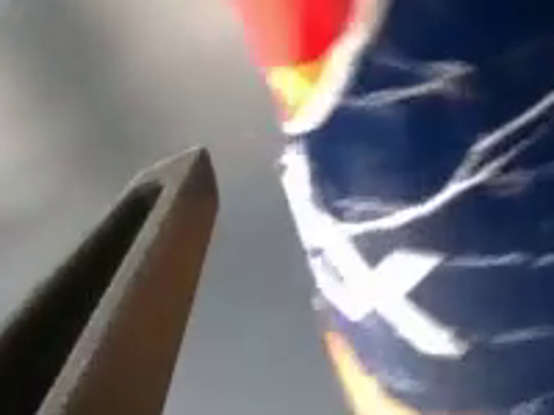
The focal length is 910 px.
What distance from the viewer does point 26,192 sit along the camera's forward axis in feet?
0.960

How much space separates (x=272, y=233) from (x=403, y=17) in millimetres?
195

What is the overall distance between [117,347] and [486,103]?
4.8cm

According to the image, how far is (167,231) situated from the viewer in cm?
11.0

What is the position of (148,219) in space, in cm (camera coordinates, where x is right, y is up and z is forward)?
(-1.4, -0.1, 11.1)

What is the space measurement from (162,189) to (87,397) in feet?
0.103

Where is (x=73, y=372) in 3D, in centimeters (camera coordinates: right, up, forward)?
(-1.8, -1.5, 9.1)

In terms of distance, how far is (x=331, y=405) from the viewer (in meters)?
0.223

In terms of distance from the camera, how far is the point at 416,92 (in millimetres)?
71

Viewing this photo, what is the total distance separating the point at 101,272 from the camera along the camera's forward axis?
106 mm

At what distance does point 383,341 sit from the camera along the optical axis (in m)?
0.099

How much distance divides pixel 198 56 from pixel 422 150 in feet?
0.799

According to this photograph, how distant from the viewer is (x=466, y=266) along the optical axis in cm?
8.4

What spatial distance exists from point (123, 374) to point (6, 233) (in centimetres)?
19.5

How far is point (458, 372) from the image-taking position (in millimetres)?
97

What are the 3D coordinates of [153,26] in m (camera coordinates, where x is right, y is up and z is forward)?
(-0.039, 0.062, 0.327)

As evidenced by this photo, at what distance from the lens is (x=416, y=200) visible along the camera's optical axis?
0.261 feet
